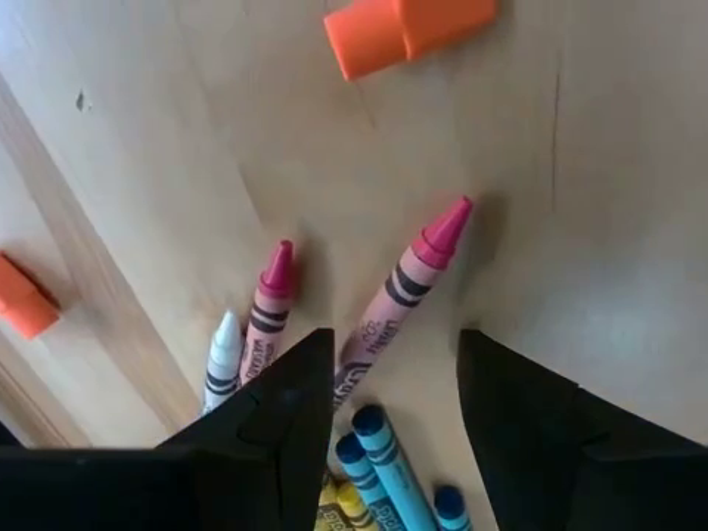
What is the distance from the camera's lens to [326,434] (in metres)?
0.09

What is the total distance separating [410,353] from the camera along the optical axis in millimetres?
110

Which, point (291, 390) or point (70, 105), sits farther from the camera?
point (70, 105)

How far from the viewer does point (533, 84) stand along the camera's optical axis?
0.07 metres

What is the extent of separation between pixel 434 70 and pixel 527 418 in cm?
5.7

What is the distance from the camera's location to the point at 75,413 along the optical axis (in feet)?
0.52

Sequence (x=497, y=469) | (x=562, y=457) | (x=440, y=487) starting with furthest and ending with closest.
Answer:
(x=440, y=487), (x=497, y=469), (x=562, y=457)

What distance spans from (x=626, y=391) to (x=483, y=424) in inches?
1.43

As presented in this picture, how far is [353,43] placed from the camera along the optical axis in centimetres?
7.0

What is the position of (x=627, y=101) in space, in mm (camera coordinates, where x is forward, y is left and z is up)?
(73, -42, 25)

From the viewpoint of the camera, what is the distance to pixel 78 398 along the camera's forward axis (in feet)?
0.50

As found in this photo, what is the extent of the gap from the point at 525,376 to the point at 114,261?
0.317 feet

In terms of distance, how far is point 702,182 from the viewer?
77mm

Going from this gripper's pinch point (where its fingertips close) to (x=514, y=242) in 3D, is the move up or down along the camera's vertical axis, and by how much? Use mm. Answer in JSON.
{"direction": "up", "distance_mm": 24}

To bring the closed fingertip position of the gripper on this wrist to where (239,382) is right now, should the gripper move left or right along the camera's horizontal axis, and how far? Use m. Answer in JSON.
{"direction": "left", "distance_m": 0.041}

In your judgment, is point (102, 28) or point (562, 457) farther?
point (102, 28)

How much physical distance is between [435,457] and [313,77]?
0.329ft

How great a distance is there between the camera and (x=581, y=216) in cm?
8.4

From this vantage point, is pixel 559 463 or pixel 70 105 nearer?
pixel 559 463

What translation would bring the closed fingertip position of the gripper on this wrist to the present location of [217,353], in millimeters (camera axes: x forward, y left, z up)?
(10, 45, -2)

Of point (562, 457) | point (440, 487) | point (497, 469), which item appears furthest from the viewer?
point (440, 487)

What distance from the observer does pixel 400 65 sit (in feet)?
0.26

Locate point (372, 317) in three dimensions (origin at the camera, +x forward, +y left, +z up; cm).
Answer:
(10.1, -0.4, -1.1)

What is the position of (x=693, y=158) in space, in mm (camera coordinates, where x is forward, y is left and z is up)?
(75, -54, 17)

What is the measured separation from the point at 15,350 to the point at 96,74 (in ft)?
0.33

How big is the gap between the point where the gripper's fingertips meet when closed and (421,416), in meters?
0.02

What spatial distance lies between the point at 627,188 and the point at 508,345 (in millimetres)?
40
